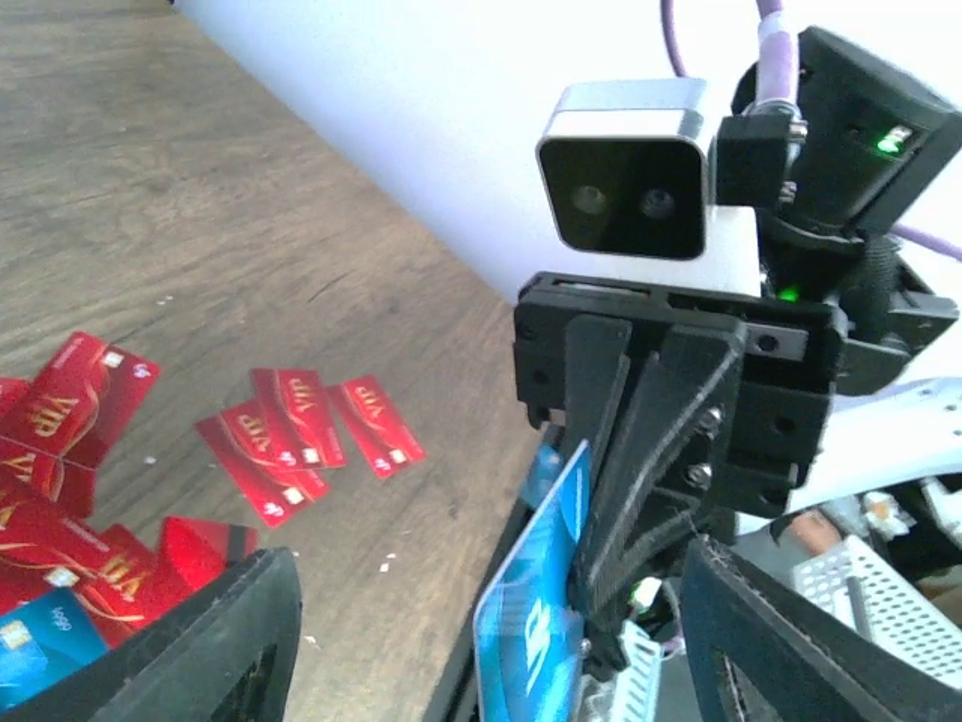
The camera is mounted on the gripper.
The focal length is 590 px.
Is it correct to say that the bright blue VIP card seen at (529, 635) sits nearer to the camera than the red card seen at (292, 397)?
A: no
B: yes
=> B
Would pushing the bright blue VIP card seen at (529, 635) to the left, as seen from the camera, move it toward the red card seen at (292, 397)?
A: no
B: yes
=> B
If I tell someone standing where the camera is to look right of the bright blue VIP card seen at (529, 635) to find the red card seen at (292, 397), is that correct advice?
A: no
B: yes
=> A
Once the picture is rotated 180 degrees, which would have the larger top-origin y pixel value, the bright blue VIP card seen at (529, 635) or the red card seen at (292, 397)?
A: the red card
B: the bright blue VIP card
=> A
